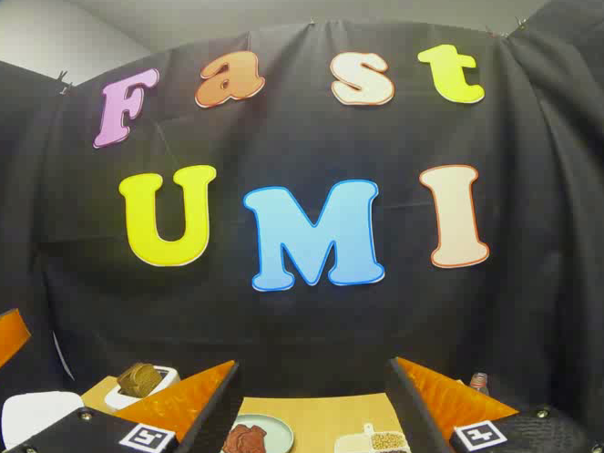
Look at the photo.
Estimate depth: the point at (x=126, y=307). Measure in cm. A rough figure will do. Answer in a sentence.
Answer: I'd say 76 centimetres.
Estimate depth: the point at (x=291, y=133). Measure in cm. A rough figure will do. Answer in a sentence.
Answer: I'd say 79 centimetres.
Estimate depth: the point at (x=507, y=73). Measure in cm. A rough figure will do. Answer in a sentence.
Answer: I'd say 73 centimetres.
